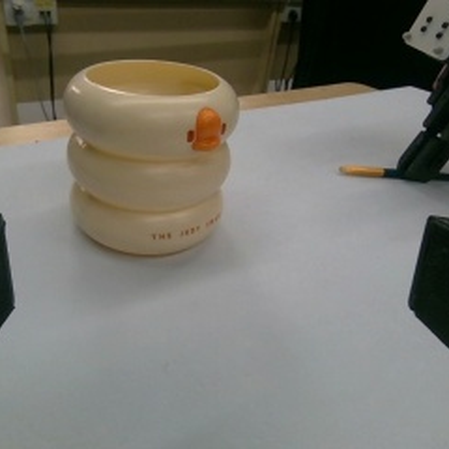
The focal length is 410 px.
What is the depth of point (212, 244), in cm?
27.8
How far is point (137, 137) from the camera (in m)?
0.209
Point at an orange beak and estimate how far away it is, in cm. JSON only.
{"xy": [206, 128], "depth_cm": 20.8}
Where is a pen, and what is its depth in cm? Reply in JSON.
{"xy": [363, 169], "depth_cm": 37.5}
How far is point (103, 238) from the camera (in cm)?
25.3
